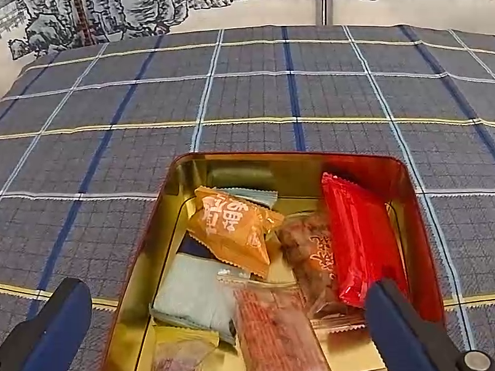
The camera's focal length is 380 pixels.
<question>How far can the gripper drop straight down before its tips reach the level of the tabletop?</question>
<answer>0.115 m.</answer>
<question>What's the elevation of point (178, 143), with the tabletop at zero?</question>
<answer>0.000 m.</answer>
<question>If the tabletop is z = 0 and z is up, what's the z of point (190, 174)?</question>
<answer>0.035 m.</answer>
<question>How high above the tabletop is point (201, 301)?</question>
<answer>0.018 m.</answer>
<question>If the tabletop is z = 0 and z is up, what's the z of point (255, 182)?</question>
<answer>0.023 m.</answer>
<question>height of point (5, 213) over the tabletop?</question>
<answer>0.000 m.</answer>
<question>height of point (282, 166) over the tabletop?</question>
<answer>0.038 m.</answer>
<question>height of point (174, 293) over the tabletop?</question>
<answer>0.018 m.</answer>
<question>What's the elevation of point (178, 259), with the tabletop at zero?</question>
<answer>0.018 m.</answer>
